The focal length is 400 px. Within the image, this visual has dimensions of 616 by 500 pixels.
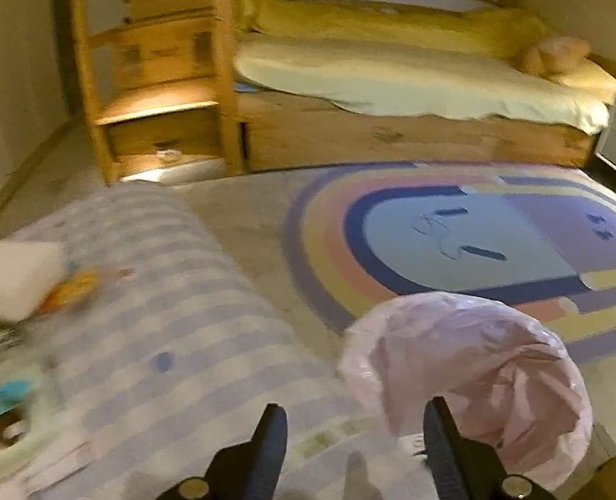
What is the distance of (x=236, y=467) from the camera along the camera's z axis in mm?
80

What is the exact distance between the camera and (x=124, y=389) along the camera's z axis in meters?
0.196

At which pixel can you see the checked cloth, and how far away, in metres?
(202, 335), 0.227 metres

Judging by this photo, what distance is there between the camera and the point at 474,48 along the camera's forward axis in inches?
79.35

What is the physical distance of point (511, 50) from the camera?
6.566 feet

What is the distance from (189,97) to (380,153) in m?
0.685

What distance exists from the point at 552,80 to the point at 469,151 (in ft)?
2.542

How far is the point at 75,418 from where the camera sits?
17.9cm

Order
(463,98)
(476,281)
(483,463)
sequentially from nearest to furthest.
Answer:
(483,463) → (476,281) → (463,98)

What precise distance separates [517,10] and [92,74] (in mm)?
2575

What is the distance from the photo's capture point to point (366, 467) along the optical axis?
0.164 metres

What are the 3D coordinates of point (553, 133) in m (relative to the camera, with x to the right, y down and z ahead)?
(0.995, -0.533, 1.380)

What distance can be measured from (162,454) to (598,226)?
1476mm

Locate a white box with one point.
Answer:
(2, 277)

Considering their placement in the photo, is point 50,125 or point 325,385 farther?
point 50,125

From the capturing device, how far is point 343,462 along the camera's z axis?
16.5 centimetres

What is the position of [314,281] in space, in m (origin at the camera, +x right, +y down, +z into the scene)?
(0.014, 0.071, 0.900)

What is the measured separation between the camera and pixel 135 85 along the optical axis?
4.553 ft

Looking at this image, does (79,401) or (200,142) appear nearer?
(79,401)
